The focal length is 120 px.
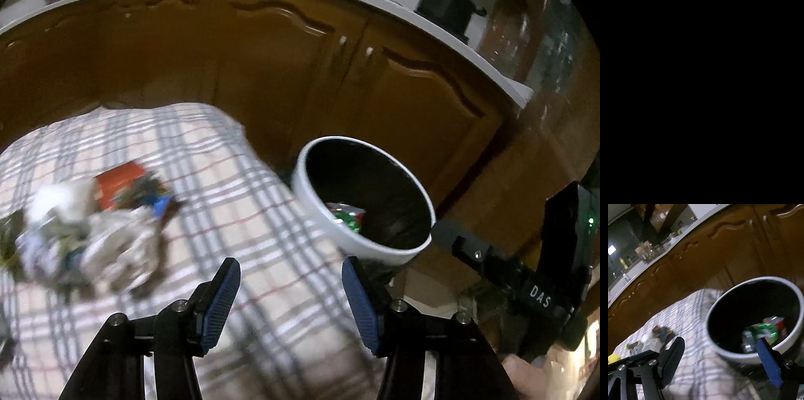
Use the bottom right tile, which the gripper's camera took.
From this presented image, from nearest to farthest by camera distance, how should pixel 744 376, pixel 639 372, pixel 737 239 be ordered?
pixel 639 372, pixel 744 376, pixel 737 239

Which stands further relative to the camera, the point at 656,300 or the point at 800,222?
the point at 656,300

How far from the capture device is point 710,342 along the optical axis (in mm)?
198

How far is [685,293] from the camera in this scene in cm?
170.3

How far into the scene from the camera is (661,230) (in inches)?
71.20

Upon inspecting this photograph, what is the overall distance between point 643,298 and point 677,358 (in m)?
1.546

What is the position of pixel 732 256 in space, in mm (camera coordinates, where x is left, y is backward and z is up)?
(-155, -669, 281)

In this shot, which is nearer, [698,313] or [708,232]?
[698,313]

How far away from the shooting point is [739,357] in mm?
145

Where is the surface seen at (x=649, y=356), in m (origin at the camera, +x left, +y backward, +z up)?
(0.086, -0.145, -0.077)

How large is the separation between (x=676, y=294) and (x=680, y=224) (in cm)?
122.7

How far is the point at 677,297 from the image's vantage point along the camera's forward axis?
1.649m

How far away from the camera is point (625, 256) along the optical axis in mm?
1621

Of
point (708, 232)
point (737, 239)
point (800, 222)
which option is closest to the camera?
point (800, 222)

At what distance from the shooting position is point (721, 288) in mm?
1056

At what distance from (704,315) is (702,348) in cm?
10.7

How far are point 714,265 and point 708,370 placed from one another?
2.640ft

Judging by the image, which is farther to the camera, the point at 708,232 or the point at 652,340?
the point at 708,232

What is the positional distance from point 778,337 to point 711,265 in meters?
0.777

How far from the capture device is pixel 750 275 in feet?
2.213

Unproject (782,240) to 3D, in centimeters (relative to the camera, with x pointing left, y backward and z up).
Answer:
(-30.7, -36.2, 26.2)

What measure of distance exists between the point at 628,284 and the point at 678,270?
2.335ft

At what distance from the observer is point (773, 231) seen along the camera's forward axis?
1.198ft
